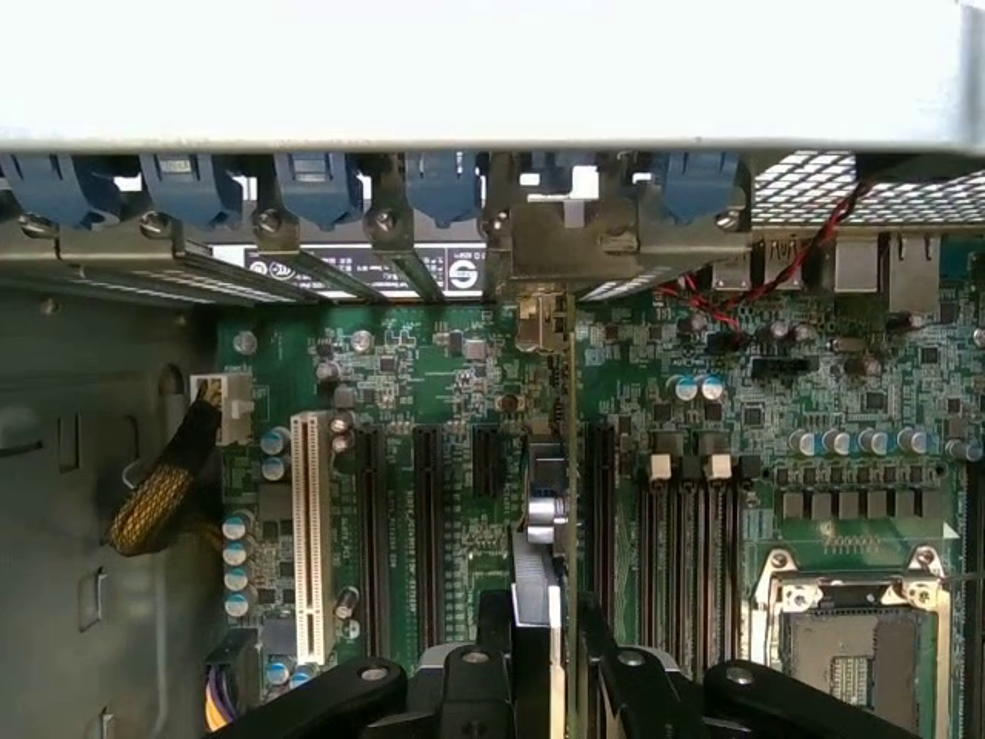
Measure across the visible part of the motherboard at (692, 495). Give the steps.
Real span ≈ 27.5 cm
Endpoints: (227, 507), (972, 489)
Apparent span = √((972 - 227)² + (507 - 489)²) = 745 px
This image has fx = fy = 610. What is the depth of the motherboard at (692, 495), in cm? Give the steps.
Depth = focal length · real span / apparent span = 610 · 27.5 / 745 = 22.5 cm
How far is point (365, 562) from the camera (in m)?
0.217
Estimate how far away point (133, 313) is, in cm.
17.5
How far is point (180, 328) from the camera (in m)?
0.203
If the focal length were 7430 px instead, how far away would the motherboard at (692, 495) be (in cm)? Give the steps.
Depth = focal length · real span / apparent span = 7430 · 27.5 / 745 = 274.3 cm
